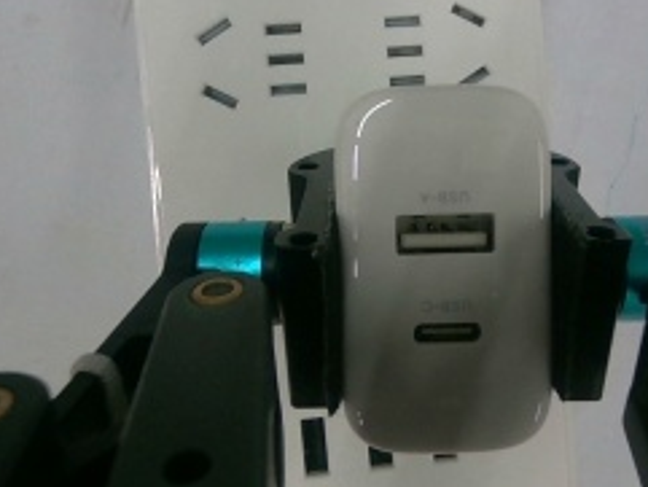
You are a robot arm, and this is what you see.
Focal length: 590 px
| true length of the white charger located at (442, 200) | 5.8 centimeters |
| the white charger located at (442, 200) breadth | 3.1 centimeters |
